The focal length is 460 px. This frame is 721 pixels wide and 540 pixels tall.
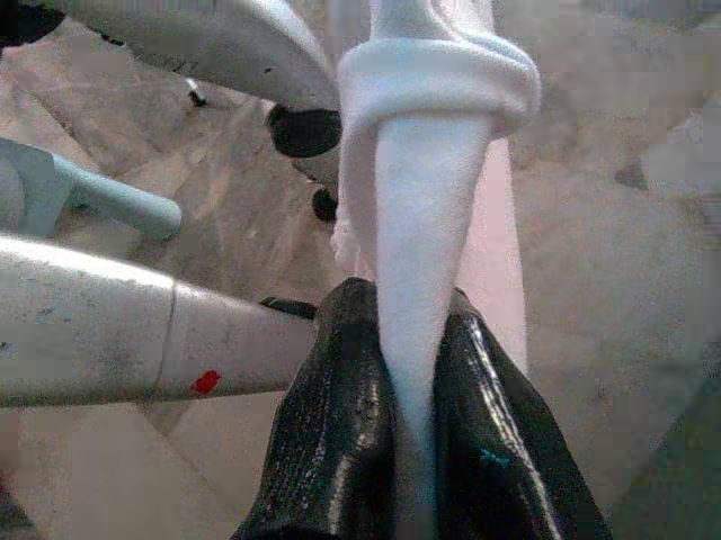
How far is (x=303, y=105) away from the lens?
447mm

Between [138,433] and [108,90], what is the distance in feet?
2.481

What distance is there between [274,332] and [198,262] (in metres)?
0.590

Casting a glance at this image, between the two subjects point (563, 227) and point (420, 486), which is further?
point (563, 227)

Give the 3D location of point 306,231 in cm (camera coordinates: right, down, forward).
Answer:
(-9.8, -6.2, 83.7)

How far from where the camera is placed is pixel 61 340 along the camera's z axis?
231 mm

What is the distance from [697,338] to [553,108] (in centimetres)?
41.8

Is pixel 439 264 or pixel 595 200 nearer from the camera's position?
pixel 439 264

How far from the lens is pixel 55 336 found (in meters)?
0.230

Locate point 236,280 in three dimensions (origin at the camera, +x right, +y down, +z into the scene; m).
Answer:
(-0.234, 0.030, 0.858)

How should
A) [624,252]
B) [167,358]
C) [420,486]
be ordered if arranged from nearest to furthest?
[420,486] → [167,358] → [624,252]

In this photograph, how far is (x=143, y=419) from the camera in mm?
863

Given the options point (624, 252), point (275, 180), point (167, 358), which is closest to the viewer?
point (167, 358)

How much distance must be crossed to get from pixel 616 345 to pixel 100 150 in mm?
1071

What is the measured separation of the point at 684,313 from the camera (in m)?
0.651

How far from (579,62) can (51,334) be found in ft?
2.800

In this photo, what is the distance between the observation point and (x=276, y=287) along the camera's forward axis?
83.1cm

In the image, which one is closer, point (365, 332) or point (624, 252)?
point (365, 332)

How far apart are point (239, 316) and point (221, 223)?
61.5cm

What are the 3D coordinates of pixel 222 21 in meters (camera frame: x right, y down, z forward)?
(-0.104, -0.183, 0.341)

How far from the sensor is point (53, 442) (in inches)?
35.28

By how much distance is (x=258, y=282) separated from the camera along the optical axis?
0.844m

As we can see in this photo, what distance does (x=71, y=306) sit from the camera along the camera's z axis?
0.767 ft
